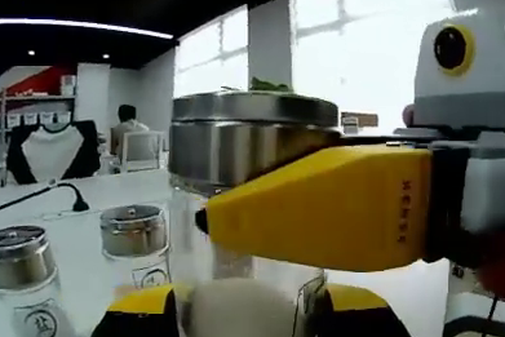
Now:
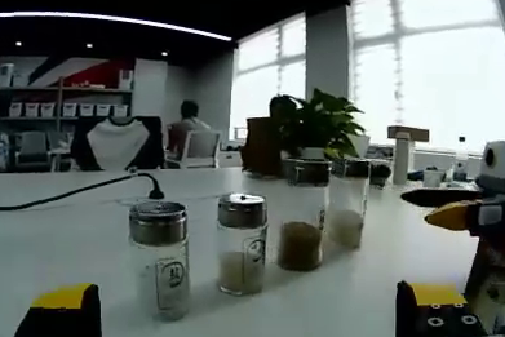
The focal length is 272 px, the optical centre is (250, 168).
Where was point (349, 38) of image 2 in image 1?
[291, 28]
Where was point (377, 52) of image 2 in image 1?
[321, 40]
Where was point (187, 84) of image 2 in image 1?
[130, 86]
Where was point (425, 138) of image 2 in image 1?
[374, 123]
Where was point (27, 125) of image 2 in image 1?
out of view
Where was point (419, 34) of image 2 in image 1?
[363, 19]
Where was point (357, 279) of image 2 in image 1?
hidden
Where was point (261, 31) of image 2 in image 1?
[203, 27]
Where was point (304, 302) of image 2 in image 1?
out of view
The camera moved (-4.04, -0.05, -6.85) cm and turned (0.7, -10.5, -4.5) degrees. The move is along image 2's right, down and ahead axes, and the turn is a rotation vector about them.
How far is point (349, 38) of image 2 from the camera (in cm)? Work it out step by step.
Match in image 1: (291, 28)
Lens distortion: too large to triangulate
Depth by eye ~ 256.3 cm
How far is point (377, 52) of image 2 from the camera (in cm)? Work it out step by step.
Match in image 1: (321, 40)
Lens distortion: too large to triangulate
Depth by eye ~ 237.0 cm
